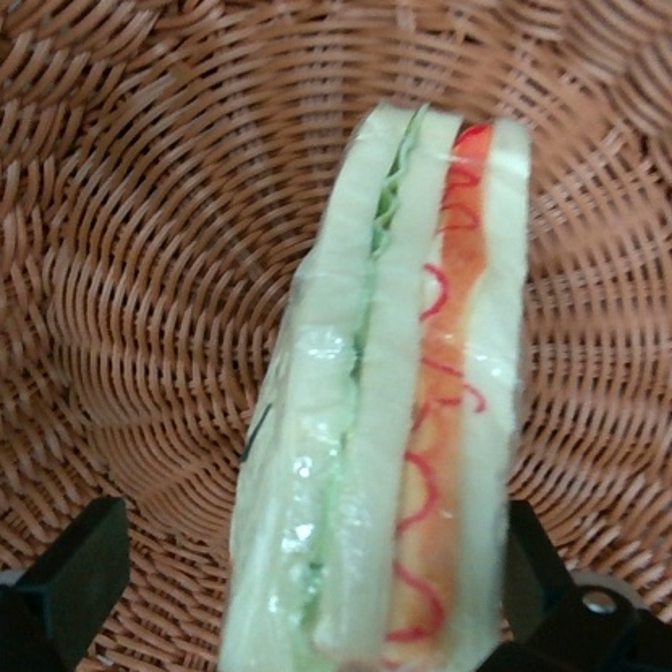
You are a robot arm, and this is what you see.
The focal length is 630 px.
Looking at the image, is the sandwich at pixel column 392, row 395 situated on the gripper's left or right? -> Pretty sure it's right.
